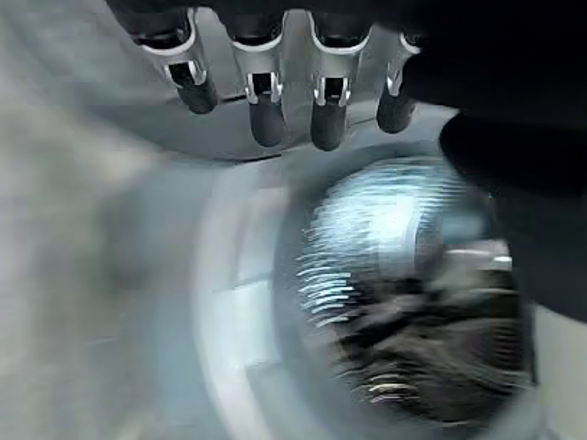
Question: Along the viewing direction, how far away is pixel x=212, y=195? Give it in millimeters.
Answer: 496 millimeters

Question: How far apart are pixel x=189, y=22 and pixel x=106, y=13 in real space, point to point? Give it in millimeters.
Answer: 255 millimeters

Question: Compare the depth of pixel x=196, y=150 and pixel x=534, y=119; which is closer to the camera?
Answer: Pixel x=534, y=119

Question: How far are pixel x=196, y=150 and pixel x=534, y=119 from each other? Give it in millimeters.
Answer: 426 millimeters

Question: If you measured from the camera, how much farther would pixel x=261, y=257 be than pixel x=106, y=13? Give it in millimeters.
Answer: 153 millimeters

